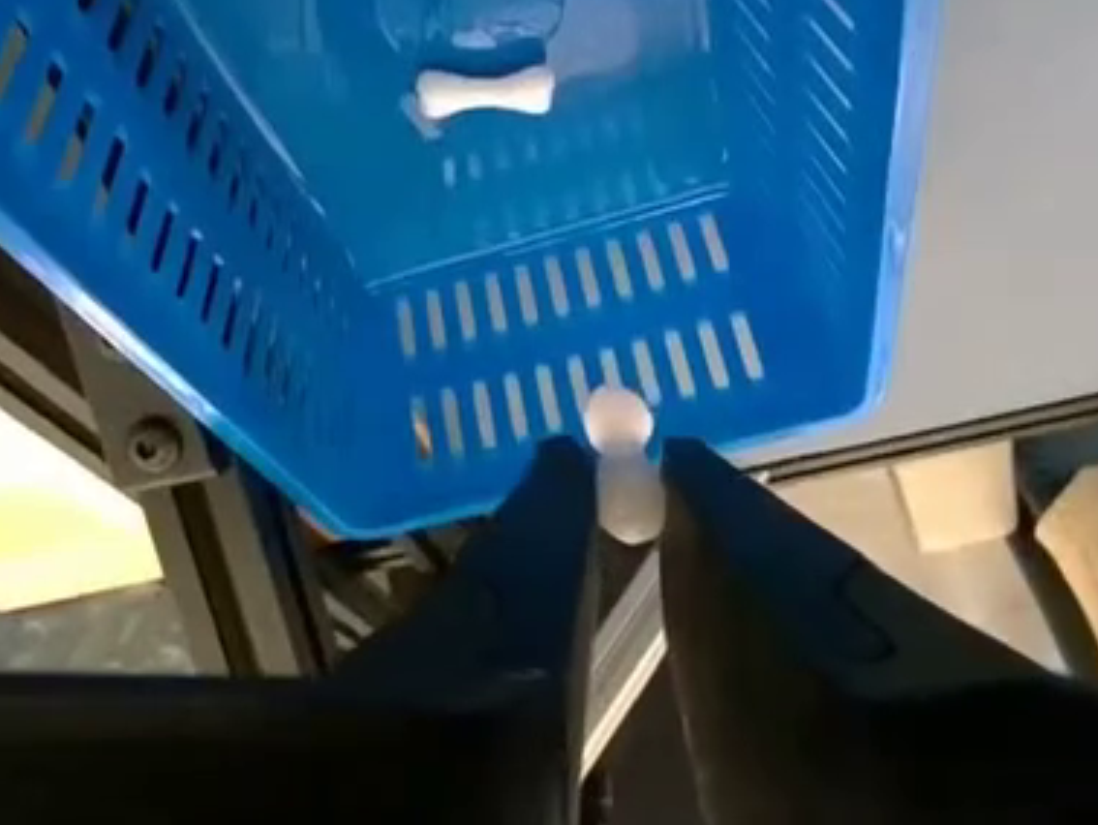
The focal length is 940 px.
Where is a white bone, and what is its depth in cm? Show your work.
Pixel: (483, 94)
Endpoints: (416, 98), (552, 91)
Span in the image = sqrt((552 - 416)**2 + (98 - 91)**2) = 136 px
Actual span ~ 2.6 cm
Distance = focal length * actual span / span in the image = 940 * 2.6 / 136 = 18.0 cm
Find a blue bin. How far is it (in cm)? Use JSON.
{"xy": [265, 222], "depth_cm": 18.1}
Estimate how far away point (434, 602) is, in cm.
6.6
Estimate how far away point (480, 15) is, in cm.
16.7
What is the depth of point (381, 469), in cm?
20.4
